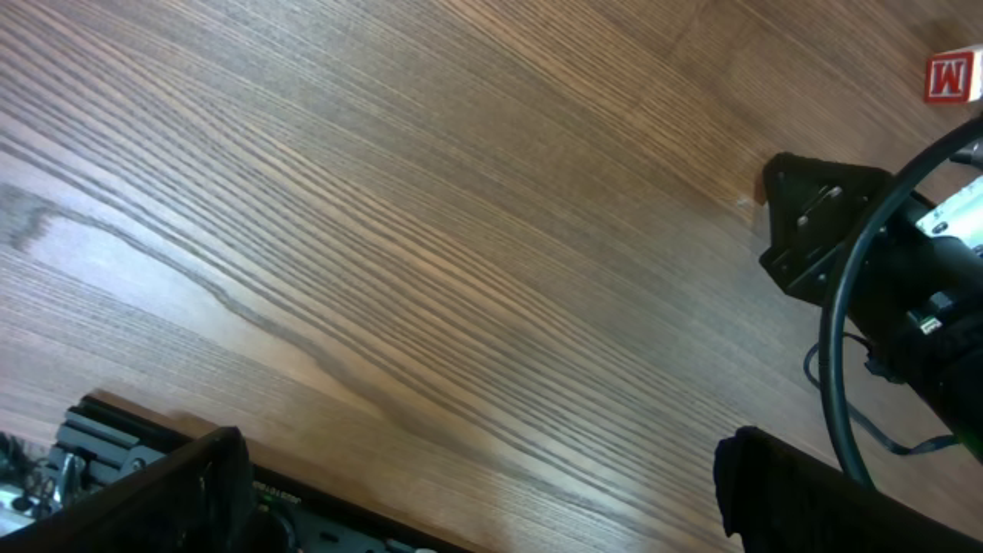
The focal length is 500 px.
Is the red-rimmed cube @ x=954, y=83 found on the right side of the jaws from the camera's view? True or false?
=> True
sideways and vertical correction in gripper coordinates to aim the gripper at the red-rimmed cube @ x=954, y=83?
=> Shift 11.6 inches right and 1.8 inches up.
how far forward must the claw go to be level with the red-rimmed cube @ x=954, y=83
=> It's 10.5 inches.
